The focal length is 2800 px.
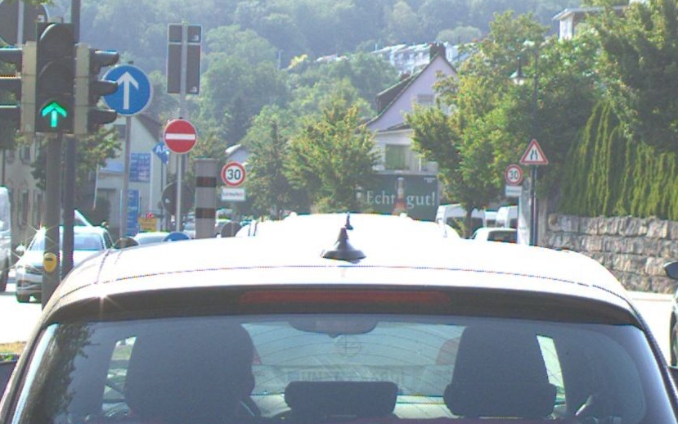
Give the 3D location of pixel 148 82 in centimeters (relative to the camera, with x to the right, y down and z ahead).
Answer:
(-223, -151, 3288)

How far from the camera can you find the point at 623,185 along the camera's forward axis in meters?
78.1

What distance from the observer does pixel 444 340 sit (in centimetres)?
506

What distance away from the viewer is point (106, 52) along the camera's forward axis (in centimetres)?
2885

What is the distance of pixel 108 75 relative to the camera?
28.9 m

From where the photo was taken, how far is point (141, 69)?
1292 inches

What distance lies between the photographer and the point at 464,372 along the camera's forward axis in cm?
515

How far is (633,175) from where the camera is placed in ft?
250

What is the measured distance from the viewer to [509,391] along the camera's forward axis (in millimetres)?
6299

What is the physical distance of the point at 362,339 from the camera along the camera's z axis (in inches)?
201
